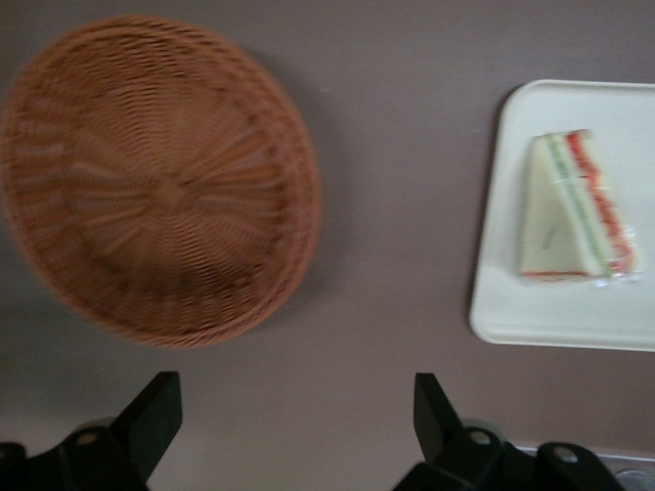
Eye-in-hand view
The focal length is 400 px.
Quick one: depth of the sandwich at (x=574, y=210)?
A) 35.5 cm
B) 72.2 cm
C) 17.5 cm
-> A) 35.5 cm
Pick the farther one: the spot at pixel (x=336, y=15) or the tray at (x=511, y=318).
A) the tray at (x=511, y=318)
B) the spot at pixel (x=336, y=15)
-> A) the tray at (x=511, y=318)
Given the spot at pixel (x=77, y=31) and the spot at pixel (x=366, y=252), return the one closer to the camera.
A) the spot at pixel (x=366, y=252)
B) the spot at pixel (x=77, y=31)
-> B) the spot at pixel (x=77, y=31)
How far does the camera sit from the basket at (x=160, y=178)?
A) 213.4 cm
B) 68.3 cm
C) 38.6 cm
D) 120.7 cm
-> C) 38.6 cm
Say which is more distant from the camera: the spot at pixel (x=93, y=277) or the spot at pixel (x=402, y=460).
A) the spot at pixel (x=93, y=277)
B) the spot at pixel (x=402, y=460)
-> B) the spot at pixel (x=402, y=460)
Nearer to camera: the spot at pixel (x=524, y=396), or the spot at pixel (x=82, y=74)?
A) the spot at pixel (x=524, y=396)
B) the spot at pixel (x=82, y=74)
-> B) the spot at pixel (x=82, y=74)
